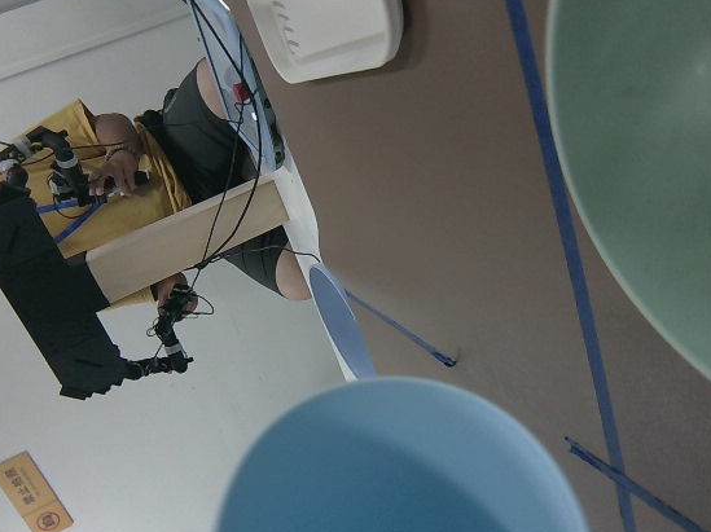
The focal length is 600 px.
How much distance separates the camera from point (x=336, y=247)? 62.7 cm from the camera.
How far back is point (x=517, y=364) relative to point (x=457, y=79), as seen by the camera? Point (x=517, y=364) is farther by 8.0 cm.
Does point (x=539, y=403) lie farther from the camera than point (x=268, y=5)? No
